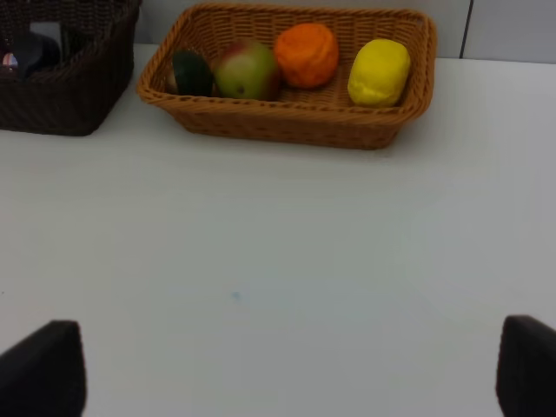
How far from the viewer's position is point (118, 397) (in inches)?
15.48

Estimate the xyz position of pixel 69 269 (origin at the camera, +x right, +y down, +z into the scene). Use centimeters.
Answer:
(-18.8, 5.2, 48.0)

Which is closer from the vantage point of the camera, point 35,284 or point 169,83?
point 35,284

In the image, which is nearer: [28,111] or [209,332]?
[209,332]

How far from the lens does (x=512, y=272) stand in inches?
17.09

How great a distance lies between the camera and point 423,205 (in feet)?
1.614

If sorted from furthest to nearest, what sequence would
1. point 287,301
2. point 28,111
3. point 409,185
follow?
1. point 28,111
2. point 409,185
3. point 287,301

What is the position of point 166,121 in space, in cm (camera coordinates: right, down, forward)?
(-12.9, -10.7, 61.4)

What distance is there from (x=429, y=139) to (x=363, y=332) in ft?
0.793

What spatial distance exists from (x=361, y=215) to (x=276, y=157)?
119 millimetres

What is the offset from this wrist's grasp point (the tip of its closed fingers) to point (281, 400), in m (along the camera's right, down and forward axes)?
(-0.001, 0.105, 0.260)

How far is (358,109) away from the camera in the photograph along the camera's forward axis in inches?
19.20

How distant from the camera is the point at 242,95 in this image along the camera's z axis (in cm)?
55.7

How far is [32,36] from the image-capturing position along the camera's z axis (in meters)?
0.516

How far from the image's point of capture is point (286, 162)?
54.9 cm

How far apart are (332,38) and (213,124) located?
0.165 meters

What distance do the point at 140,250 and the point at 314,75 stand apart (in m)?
0.266

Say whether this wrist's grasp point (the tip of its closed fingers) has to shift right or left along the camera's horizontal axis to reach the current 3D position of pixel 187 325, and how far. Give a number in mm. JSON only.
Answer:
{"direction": "left", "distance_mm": 78}

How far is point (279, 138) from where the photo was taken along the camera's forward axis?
1.836 feet

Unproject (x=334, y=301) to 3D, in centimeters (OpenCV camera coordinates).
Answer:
(4.8, 7.4, 43.1)

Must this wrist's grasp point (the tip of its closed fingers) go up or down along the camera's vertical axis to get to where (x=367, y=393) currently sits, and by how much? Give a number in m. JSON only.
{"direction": "down", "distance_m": 0.099}

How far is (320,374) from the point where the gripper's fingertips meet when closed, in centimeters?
28.6

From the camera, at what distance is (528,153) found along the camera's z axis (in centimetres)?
52.6

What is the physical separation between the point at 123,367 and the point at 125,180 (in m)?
0.215

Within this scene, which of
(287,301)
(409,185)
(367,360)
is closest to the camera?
(367,360)

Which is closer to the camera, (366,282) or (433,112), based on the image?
(366,282)

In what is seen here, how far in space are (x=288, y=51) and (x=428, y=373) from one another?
356 millimetres
